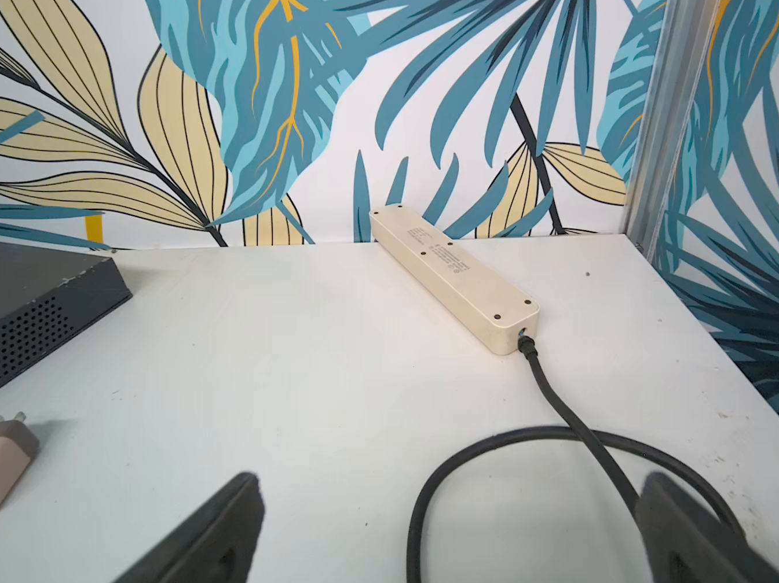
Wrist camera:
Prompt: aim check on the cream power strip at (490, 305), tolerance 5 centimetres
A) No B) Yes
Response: A

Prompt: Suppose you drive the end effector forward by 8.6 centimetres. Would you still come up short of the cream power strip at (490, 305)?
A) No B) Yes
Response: B

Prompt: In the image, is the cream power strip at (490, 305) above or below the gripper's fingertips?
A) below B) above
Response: B

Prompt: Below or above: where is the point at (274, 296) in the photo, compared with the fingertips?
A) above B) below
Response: A

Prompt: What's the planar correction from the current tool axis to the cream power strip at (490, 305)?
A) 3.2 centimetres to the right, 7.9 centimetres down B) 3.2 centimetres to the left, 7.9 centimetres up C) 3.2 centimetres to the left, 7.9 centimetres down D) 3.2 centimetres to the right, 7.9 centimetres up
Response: A

